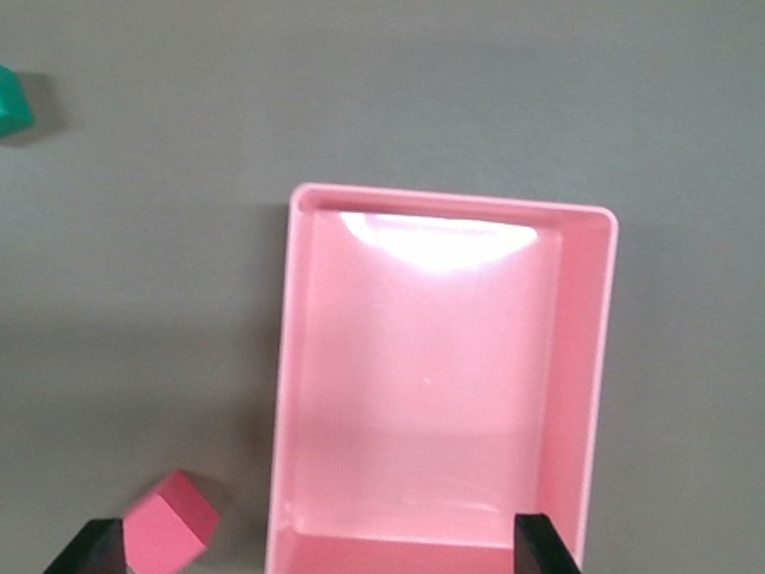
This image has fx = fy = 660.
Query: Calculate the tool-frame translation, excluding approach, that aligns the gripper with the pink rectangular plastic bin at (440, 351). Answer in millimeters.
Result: 83 right, 46 down
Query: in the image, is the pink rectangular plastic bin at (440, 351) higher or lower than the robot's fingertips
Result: higher
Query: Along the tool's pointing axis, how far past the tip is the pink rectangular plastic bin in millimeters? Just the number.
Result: 418
